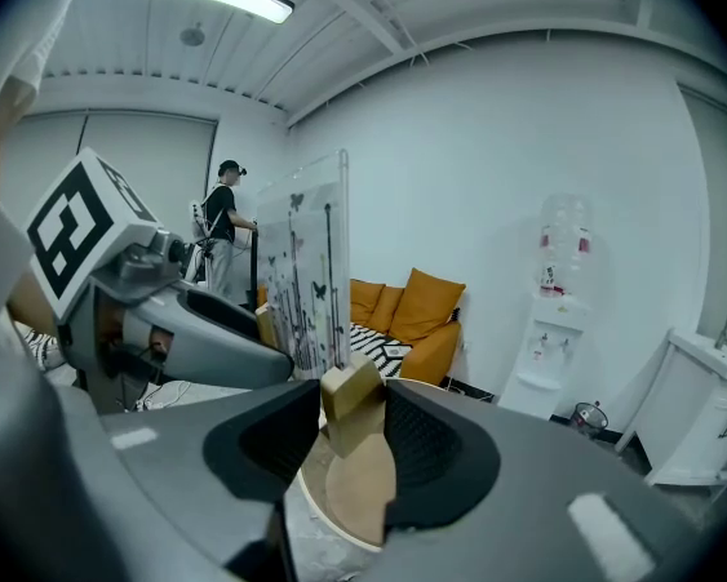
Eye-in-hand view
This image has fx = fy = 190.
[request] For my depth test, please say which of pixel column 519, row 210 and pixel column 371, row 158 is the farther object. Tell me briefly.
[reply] That's pixel column 371, row 158.
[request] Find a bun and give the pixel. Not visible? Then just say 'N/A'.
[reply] N/A
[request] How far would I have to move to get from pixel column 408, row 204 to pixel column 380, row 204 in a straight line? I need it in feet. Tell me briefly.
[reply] It comes to 0.8 ft.
